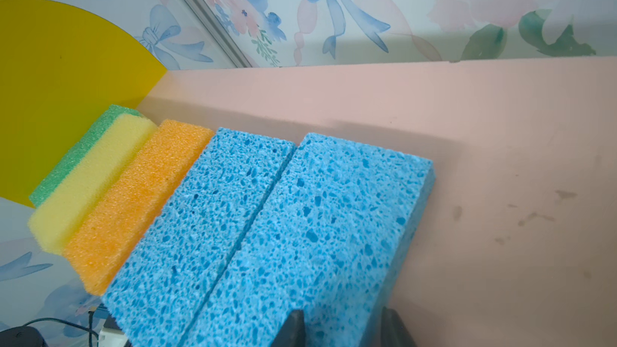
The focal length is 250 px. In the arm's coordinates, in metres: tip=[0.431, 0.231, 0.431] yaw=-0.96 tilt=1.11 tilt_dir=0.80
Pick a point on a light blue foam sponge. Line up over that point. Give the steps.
Light blue foam sponge: at (324, 245)
Spot straight below the gripper: (339, 323)
Error right in the picture ~ -0.006 m
Error up in the picture ~ 0.028 m
Picture right, in the arm's axes = (cos(yaw), sin(yaw)) = (cos(-0.96), sin(-0.96)) = (0.574, -0.819)
Picture up, in the arm's axes = (-sin(yaw), cos(yaw)) = (0.819, 0.574)
Move = error right * picture right + error up * picture up = -0.006 * (0.574, -0.819) + 0.028 * (0.819, 0.574) = (0.019, 0.021) m
New position = tip + move = (0.431, 0.231) + (0.019, 0.021) = (0.450, 0.252) m
Distance to move = sqrt(0.019**2 + 0.021**2) = 0.028 m
Already lined up (within 0.02 m)? 0.028 >= 0.02, so no
